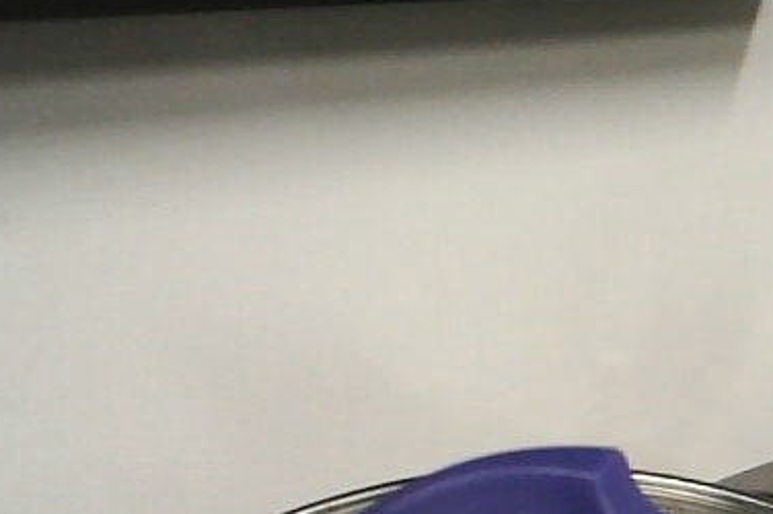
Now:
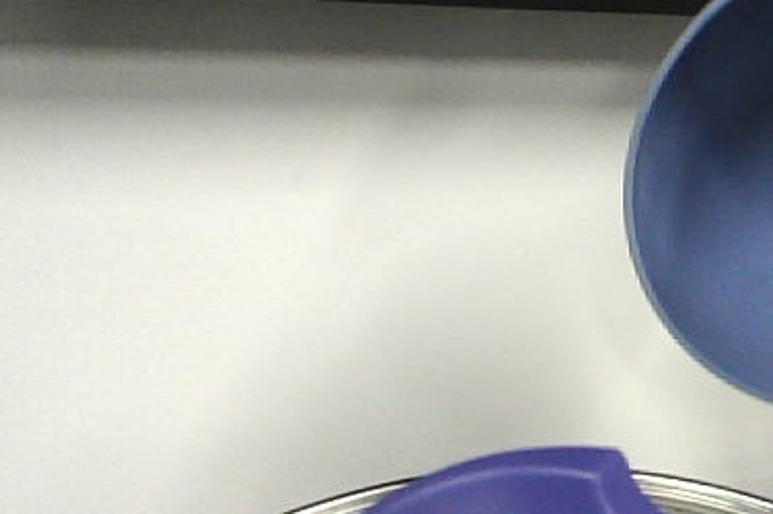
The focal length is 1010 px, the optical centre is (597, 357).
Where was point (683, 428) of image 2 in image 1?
[494, 423]
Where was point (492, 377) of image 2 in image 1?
[279, 406]
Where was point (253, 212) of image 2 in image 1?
out of view
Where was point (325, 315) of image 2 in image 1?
[67, 371]
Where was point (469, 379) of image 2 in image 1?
[253, 413]
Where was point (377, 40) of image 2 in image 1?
[77, 48]
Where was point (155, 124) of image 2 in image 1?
out of view
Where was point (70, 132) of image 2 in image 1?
out of view
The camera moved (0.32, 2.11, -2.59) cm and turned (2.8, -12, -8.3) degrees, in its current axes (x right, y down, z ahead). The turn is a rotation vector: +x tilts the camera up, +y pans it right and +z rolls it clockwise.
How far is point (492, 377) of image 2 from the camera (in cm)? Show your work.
Match in image 1: (279, 406)
Lens distortion: small
With the camera's turn undone = (279, 406) rotated by (-2.8, 12, 8.3) degrees = (492, 423)
Disparity in y = 423 - 377 = 46 px
Pixels from centre = 423 - 357 = 66 px
Depth = (focal length × move down - pixels from centre × move ahead) / disparity = (1010 × 2.11 - 66 × (-2.59)) / 46 = (2131.1 - (-170.94)) / 46 = 2302.04 / 46 = 50.0 cm
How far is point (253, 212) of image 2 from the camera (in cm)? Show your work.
Match in image 1: out of view, so can't triangulate
Estimated depth ≈ 42.8 cm
